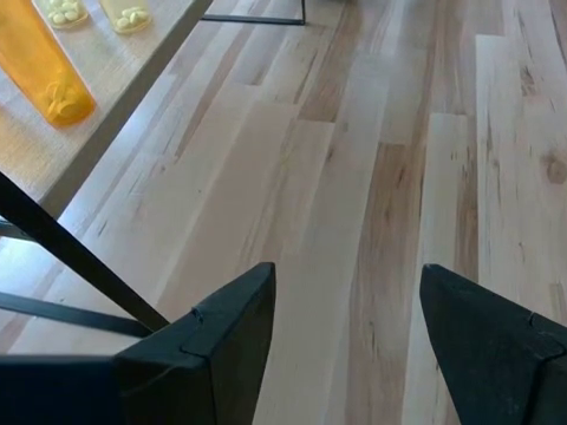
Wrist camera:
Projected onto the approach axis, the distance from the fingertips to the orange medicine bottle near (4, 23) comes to 6.2 centimeters.
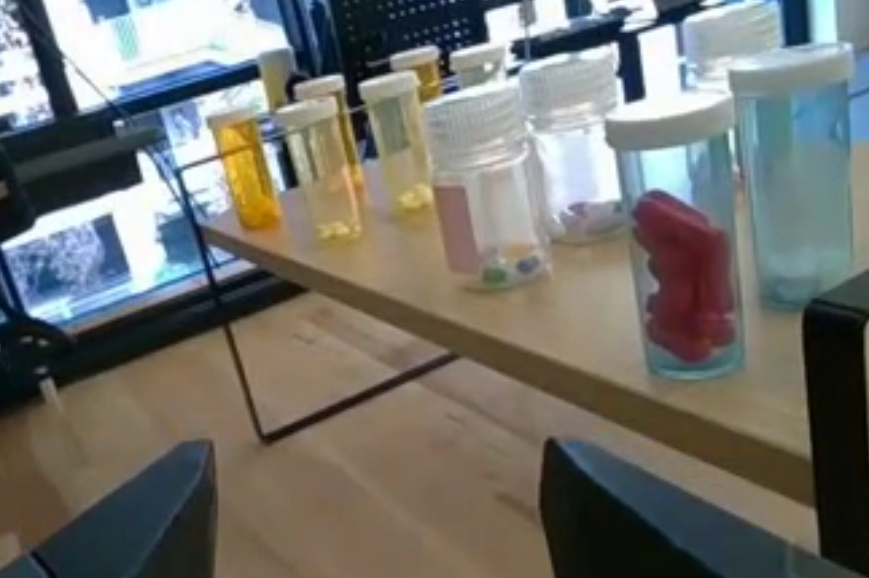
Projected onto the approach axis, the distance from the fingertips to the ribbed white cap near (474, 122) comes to 18.1 centimeters.
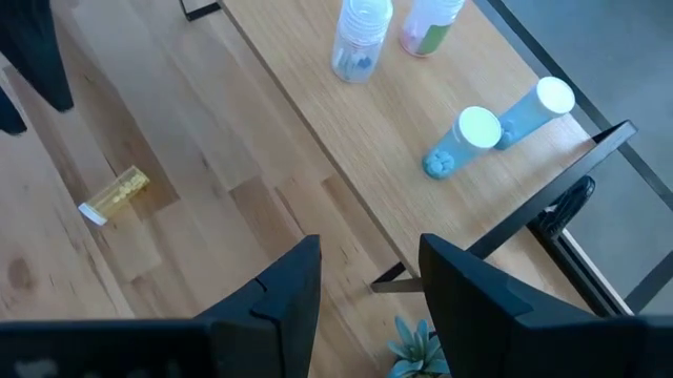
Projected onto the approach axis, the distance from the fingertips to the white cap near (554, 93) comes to 12.6 centimeters.
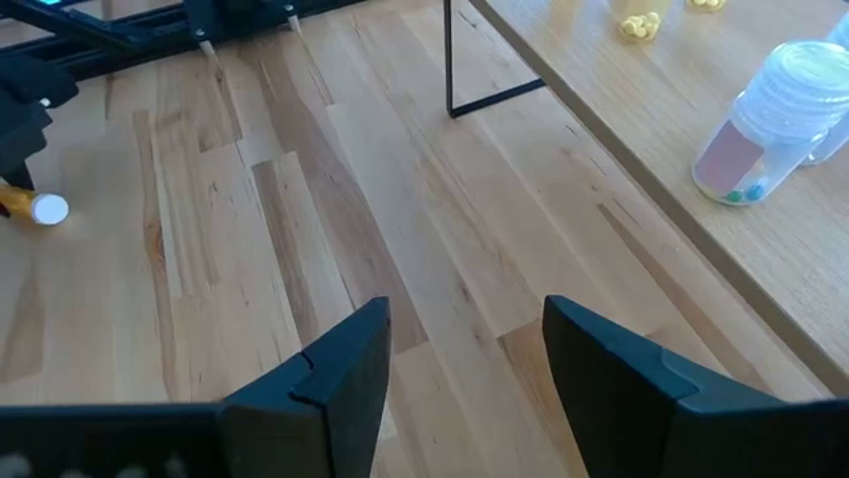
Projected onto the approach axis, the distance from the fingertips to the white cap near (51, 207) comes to 26.3 centimeters.
